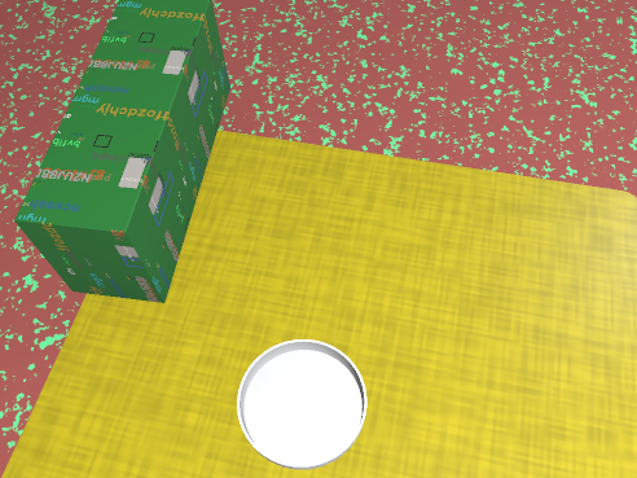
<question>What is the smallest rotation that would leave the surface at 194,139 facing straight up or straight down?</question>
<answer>90 deg</answer>
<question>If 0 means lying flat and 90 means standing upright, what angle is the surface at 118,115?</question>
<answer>0 deg</answer>
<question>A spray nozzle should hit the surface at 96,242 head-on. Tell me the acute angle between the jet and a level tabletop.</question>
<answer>0 deg</answer>
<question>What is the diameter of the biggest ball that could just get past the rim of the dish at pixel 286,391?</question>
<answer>0.074 m</answer>
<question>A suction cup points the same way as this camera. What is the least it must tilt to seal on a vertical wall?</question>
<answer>58 deg</answer>
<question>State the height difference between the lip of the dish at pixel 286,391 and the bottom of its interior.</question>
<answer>0.011 m</answer>
